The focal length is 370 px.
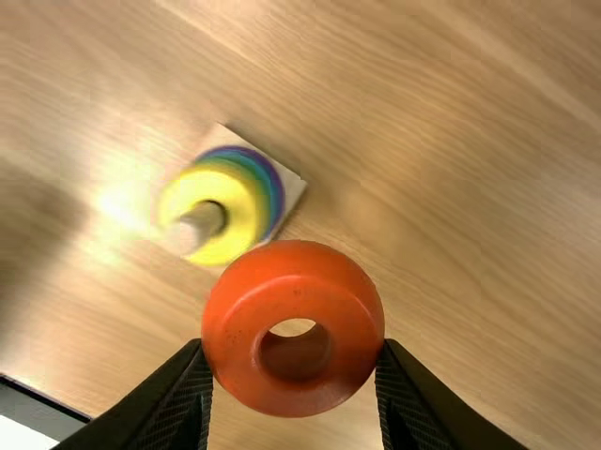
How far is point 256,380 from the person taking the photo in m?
0.085

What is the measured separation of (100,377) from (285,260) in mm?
325

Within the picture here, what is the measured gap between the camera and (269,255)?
0.279 ft

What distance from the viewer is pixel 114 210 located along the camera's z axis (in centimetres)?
30.1

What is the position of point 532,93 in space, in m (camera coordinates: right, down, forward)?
(0.201, -0.113, 0.304)

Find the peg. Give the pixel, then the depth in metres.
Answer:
[191, 232], 0.120 metres

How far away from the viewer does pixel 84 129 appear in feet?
0.945

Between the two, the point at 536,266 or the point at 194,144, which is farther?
the point at 536,266

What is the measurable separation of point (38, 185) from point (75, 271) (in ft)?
0.251

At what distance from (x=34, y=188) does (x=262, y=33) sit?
0.223 m

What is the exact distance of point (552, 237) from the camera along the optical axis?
12.91 inches

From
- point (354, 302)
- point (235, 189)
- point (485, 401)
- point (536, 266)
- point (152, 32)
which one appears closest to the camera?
point (354, 302)

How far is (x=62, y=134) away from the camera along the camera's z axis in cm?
28.8

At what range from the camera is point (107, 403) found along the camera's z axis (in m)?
0.330

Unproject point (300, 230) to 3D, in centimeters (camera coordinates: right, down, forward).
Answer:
(0.6, 0.3, 31.3)

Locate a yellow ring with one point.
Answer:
(240, 208)

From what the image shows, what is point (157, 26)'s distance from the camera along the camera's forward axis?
278 mm

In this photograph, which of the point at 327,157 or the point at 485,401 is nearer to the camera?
the point at 327,157

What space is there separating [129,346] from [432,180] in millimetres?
303
